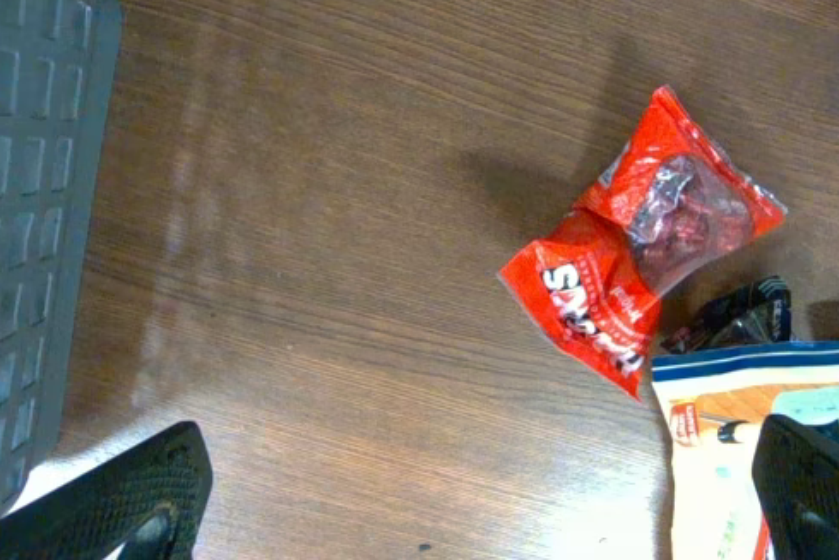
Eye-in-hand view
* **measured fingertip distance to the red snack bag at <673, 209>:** 24.4 cm.
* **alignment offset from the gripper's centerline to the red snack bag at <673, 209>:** Right: 10.4 cm, down: 4.2 cm.
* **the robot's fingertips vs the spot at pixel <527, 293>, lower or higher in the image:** Lower.
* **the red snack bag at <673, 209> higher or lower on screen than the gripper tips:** Higher.
